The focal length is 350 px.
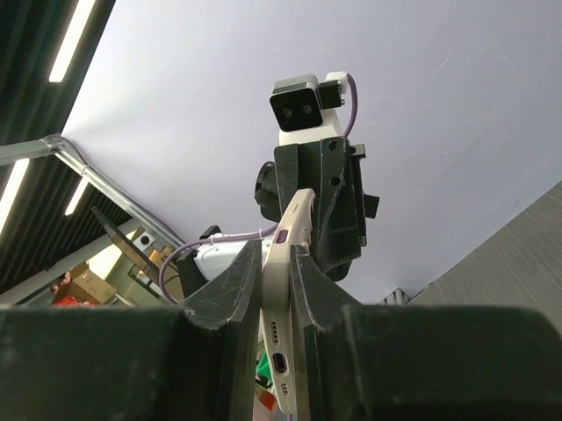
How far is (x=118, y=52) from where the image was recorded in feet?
2.566

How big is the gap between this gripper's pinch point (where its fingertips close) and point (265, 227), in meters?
0.717

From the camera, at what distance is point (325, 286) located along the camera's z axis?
9.5cm

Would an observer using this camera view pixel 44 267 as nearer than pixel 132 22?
No

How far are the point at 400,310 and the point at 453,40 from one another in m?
0.751

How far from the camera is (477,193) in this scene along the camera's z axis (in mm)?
725

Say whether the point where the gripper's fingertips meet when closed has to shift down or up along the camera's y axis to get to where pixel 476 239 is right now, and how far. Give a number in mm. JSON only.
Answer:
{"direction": "down", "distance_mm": 46}

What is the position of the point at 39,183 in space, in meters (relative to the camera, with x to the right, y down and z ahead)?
(-2.276, -0.248, 3.184)

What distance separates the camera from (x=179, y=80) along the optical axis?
2.538 feet

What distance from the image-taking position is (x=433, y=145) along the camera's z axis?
0.710 m

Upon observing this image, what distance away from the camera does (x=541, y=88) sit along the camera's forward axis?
63.3 centimetres

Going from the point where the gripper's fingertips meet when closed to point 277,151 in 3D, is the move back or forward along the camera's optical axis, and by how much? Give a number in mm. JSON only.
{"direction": "forward", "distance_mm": 153}

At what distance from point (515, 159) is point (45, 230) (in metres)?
4.266

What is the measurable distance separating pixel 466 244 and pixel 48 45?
9.057 feet

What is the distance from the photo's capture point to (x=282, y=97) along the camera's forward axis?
29.6cm

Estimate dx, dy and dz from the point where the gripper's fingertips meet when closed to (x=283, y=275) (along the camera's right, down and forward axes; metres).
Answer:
(0.003, 0.009, -0.009)

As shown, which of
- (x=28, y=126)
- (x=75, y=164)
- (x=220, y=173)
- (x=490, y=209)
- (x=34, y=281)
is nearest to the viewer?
(x=490, y=209)

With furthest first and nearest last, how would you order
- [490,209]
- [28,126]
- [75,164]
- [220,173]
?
[28,126], [75,164], [220,173], [490,209]

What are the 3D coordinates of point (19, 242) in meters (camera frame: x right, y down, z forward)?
(-2.648, 0.326, 3.430)

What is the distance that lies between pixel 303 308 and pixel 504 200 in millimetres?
790

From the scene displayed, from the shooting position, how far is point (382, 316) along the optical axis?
0.109 ft

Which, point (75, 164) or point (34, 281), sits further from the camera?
point (34, 281)

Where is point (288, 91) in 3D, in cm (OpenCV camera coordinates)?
(0.5, -10.1, 29.2)

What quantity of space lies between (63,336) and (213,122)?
0.803m

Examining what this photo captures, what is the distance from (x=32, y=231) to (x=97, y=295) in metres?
1.065

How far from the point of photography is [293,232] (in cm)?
18.5

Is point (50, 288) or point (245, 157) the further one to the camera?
point (50, 288)
